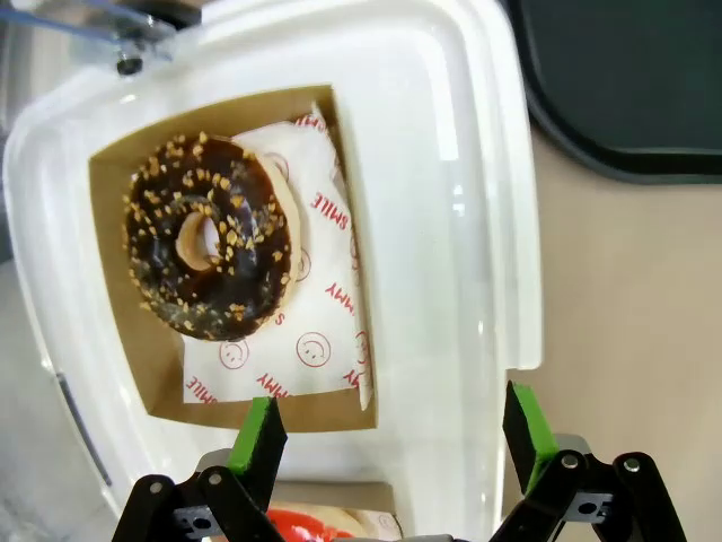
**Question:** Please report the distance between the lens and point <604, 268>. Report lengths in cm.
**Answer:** 17.0 centimeters

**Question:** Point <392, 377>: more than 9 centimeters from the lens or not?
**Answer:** yes

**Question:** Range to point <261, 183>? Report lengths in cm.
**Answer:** 15.5 centimeters

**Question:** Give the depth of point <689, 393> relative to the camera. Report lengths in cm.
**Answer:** 17.5 centimeters

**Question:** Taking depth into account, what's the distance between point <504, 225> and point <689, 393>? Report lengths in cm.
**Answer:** 16.1 centimeters

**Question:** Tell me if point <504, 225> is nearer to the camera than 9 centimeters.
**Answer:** no

